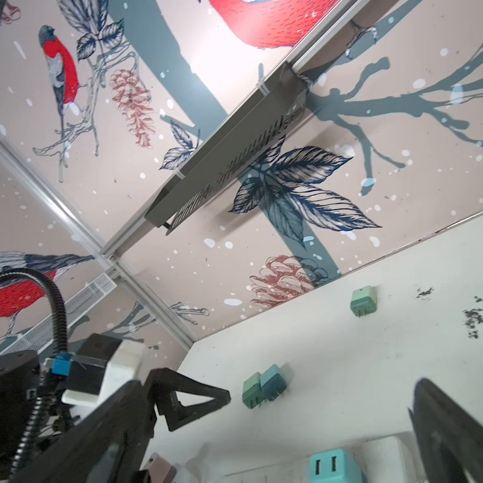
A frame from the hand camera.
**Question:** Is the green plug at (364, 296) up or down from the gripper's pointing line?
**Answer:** down

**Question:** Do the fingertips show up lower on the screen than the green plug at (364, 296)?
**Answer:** yes

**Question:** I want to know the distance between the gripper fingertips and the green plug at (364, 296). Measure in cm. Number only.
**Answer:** 43.7

